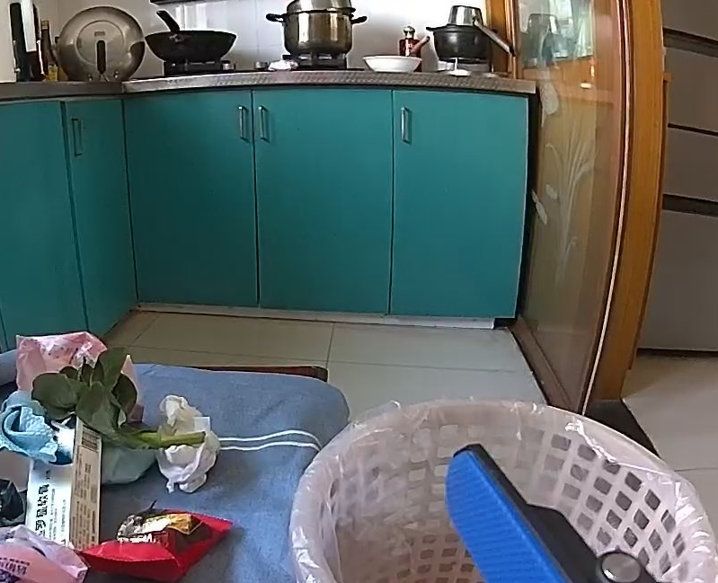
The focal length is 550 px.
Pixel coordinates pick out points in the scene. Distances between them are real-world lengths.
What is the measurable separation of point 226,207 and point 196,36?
0.589 meters

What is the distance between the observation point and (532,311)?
165.3 cm

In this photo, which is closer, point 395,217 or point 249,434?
point 249,434

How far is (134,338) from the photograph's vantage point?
1607 mm

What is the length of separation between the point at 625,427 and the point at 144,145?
1612mm

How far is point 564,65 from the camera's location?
132.2 centimetres

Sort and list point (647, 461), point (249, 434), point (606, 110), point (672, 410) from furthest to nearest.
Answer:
point (672, 410)
point (606, 110)
point (249, 434)
point (647, 461)

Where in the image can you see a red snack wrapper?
(162, 545)

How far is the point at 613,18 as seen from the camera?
0.959m

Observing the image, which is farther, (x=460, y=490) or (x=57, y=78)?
(x=57, y=78)

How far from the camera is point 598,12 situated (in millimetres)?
1042

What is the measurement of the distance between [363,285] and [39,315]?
3.203ft

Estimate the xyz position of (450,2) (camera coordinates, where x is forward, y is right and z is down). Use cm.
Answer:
(192.8, 41.1, -110.1)

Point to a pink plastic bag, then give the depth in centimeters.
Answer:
(18, 581), 21.4 centimeters

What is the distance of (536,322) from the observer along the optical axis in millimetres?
1595

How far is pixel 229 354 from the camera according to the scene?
155.7cm

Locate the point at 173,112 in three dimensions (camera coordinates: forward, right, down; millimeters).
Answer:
(1575, -551, -558)

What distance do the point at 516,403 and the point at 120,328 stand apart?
1517 mm

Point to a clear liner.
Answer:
(409, 577)

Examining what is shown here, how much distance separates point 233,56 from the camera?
1.936m
